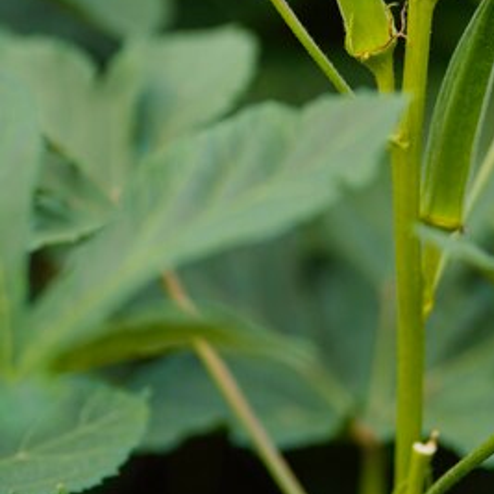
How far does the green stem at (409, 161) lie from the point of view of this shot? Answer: About 0.719 metres.
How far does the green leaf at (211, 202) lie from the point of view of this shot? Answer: About 0.652 metres.
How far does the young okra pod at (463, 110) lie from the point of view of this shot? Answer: About 0.733 metres.
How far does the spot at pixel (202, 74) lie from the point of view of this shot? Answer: About 0.970 metres.
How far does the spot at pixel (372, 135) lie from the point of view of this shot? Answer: About 0.628 metres.
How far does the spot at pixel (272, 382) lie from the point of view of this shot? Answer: About 0.963 metres.
